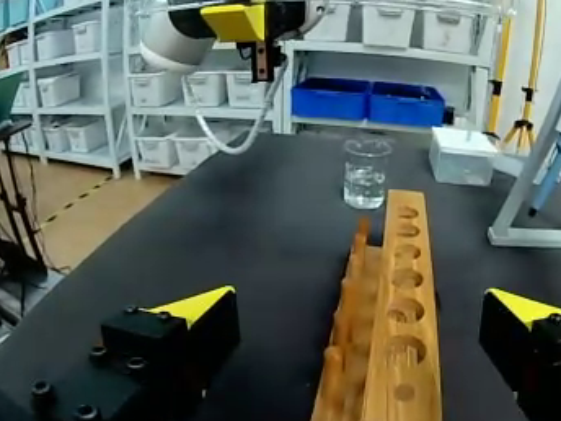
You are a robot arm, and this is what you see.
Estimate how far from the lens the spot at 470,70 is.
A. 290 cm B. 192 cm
B. 192 cm

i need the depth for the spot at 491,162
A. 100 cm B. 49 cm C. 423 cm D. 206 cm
B. 49 cm

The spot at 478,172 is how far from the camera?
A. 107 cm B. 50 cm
B. 50 cm

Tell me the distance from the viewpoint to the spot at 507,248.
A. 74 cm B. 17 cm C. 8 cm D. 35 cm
D. 35 cm

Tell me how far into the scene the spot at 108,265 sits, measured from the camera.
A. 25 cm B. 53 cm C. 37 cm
C. 37 cm

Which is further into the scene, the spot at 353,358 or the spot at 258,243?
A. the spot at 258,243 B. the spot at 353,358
A. the spot at 258,243

